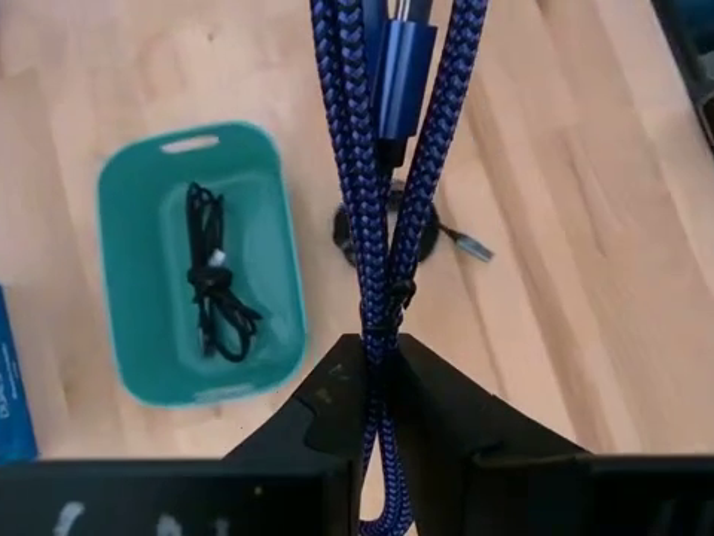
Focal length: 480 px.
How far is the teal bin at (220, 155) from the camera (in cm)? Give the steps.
Physical span ≈ 15.6 cm
Opposite edges: (106, 279), (294, 251)
Apparent span = √((294 − 106)² + (279 − 251)²) = 190 px
Depth = focal length × physical span / apparent span = 480 × 15.6 / 190 = 39.4 cm
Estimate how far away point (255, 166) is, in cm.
43.5
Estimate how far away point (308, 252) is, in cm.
44.0
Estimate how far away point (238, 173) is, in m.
0.442
